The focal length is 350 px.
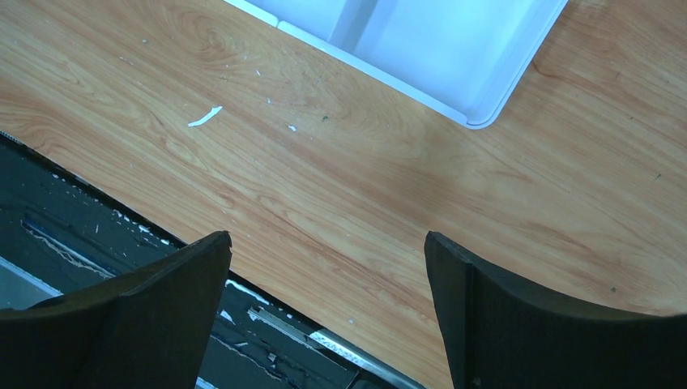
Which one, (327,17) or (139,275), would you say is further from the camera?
(327,17)

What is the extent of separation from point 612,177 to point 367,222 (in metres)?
0.163

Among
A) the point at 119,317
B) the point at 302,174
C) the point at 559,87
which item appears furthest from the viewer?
the point at 302,174

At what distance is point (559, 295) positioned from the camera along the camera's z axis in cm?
8.2

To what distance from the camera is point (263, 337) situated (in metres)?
0.313

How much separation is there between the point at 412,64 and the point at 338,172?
90mm

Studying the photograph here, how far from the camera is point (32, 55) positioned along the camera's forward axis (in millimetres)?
288

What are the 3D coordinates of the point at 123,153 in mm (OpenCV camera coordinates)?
(-185, -33, 294)

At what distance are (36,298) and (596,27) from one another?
534mm

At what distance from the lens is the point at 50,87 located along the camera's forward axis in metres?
0.292

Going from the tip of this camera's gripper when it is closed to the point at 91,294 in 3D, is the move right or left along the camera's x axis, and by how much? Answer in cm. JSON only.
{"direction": "left", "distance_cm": 5.2}

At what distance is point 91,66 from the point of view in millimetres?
279

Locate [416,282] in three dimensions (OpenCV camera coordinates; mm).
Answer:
(58, 69, 268)

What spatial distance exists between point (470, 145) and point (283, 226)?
0.500 ft

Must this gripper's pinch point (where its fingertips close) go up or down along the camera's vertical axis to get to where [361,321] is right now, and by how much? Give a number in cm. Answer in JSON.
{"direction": "down", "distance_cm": 8.7}

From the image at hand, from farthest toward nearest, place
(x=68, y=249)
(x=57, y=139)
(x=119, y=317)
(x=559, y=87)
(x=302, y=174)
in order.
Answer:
(x=68, y=249) > (x=57, y=139) > (x=302, y=174) > (x=559, y=87) > (x=119, y=317)

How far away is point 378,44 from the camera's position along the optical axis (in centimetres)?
22.7

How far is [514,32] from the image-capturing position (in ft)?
0.688

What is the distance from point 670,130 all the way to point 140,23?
0.366 metres

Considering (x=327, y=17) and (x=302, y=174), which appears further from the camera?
(x=302, y=174)

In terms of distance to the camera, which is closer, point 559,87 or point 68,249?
point 559,87

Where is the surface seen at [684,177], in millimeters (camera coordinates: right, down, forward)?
(212, -10, 213)

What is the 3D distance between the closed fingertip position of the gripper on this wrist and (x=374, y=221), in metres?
0.118

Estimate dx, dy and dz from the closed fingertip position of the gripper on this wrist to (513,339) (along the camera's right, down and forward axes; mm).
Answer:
(43, 12, -75)

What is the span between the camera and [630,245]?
229 mm

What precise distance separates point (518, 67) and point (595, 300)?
0.176 meters

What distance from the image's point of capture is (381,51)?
0.228 meters
